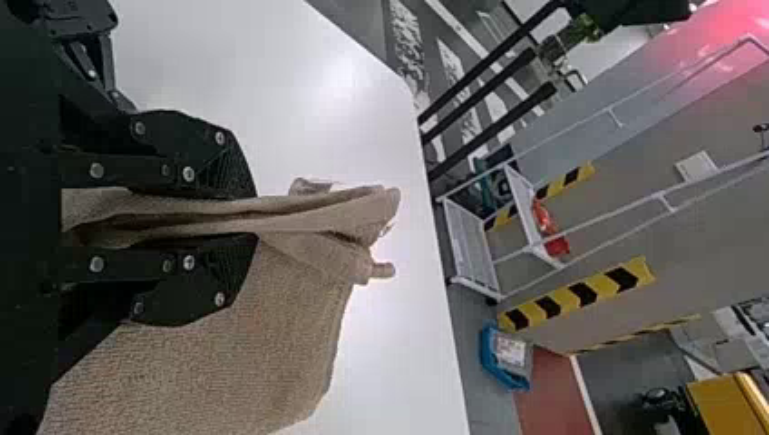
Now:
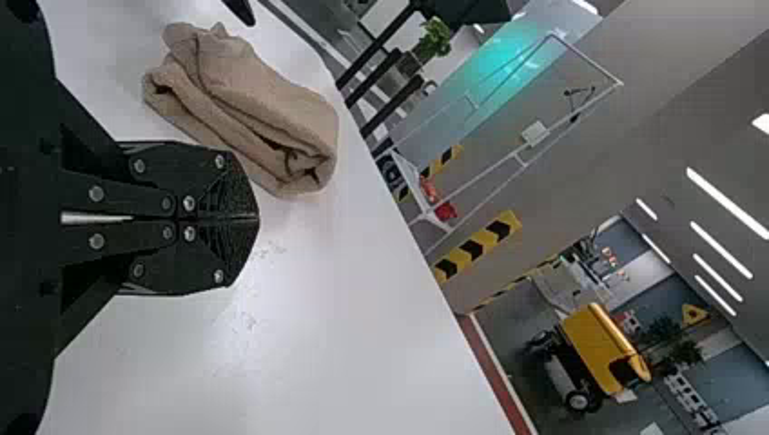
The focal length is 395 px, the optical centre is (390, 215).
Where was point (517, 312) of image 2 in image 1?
[632, 356]
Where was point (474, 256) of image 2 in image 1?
[583, 302]
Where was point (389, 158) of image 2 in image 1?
[501, 172]
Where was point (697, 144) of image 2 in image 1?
out of view
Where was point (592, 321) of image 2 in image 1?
[734, 394]
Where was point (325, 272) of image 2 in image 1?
out of view
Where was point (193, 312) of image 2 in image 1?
out of view
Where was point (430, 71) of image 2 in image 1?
[578, 60]
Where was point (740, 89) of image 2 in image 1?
out of view
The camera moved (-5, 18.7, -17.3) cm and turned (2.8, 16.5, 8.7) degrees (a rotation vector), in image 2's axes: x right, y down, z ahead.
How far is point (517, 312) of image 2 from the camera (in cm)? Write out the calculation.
Same point in image 1: (632, 356)
Lens distortion: small
Corrected for the turn = (632, 356) rotated by (-2.8, -16.5, -8.7) degrees = (516, 333)
Parallax in y = 333 − 312 = 21 px
Pixels from centre = 333 − 215 = 118 px
Depth = (focal length × move down − pixels from centre × move ahead) / parallax = (395 × 18.7 − 118 × (-17.3)) / 21 = (7386.5 − (-2041.4)) / 21 = 9427.9 / 21 = 448.9 cm
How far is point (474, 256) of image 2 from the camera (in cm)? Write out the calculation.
Same point in image 1: (583, 302)
Lens distortion: small
Corrected for the turn = (583, 302) rotated by (-2.8, -16.5, -8.7) degrees = (469, 294)
Parallax in y = 294 − 256 = 38 px
Pixels from centre = 294 − 215 = 79 px
Depth = (focal length × move down − pixels from centre × move ahead) / parallax = (395 × 18.7 − 79 × (-17.3)) / 38 = (7386.5 − (-1366.7)) / 38 = 8753.2 / 38 = 230.3 cm
